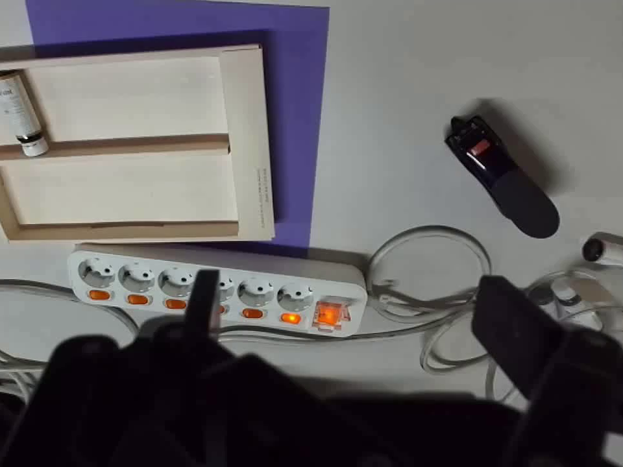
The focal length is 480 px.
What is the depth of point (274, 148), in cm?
45.5
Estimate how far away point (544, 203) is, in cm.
42.7
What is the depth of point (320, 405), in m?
0.09
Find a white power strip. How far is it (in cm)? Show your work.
Location: (291, 294)
Edge pixels: (69, 271), (365, 302)
Size in pixels = sqrt((365 - 69)^2 + (302 - 271)^2) = 298 px
Actual size ≈ 31.2 cm
Distance from the camera = focal length * actual size / size in pixels = 480 * 31.2 / 298 = 50.3 cm
